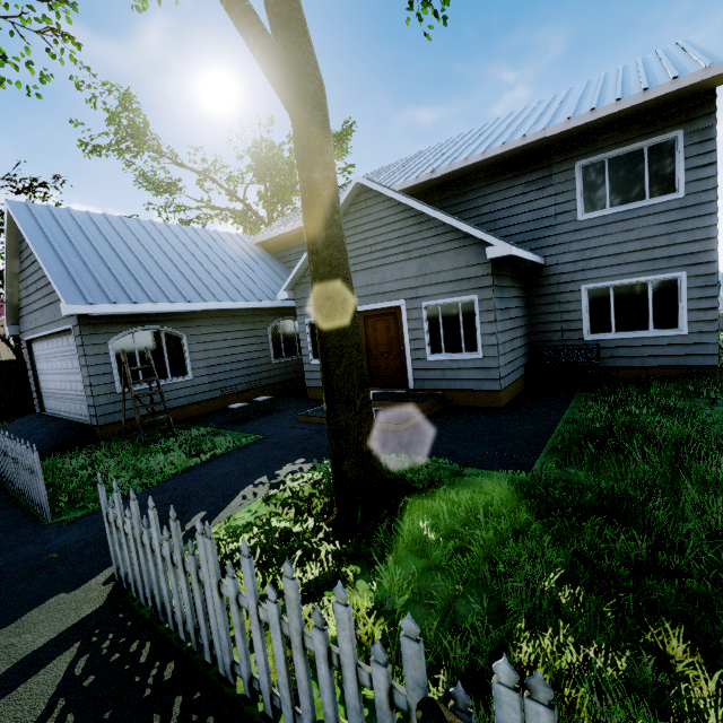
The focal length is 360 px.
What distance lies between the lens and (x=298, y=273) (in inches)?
426

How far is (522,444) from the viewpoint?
5793 millimetres

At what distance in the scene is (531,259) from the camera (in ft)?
27.6

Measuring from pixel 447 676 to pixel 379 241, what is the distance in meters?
8.54

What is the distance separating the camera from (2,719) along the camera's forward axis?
2.39m

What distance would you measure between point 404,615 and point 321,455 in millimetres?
3925

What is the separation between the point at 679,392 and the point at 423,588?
7662 millimetres

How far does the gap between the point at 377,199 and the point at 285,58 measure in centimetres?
535

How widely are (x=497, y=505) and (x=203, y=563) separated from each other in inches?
123

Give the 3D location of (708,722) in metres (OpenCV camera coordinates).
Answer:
(1.75, 1.82, 1.82)

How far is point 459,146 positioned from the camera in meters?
12.0

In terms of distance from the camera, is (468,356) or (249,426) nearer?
(468,356)

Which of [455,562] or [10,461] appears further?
[10,461]

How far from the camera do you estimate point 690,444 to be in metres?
4.68

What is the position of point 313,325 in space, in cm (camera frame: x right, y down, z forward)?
(-146, -108, 1101)

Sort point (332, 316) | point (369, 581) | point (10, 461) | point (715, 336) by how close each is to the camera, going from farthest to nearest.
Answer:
1. point (715, 336)
2. point (10, 461)
3. point (332, 316)
4. point (369, 581)

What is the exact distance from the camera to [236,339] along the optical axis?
12.0 m

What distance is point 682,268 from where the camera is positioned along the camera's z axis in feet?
26.4

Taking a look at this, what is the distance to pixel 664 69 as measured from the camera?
8469 mm

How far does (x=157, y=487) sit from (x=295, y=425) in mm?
3254

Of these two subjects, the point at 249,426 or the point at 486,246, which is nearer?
the point at 486,246

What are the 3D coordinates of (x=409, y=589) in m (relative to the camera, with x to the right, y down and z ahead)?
(0.40, 1.88, 2.99)

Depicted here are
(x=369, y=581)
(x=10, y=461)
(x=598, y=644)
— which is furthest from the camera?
(x=10, y=461)
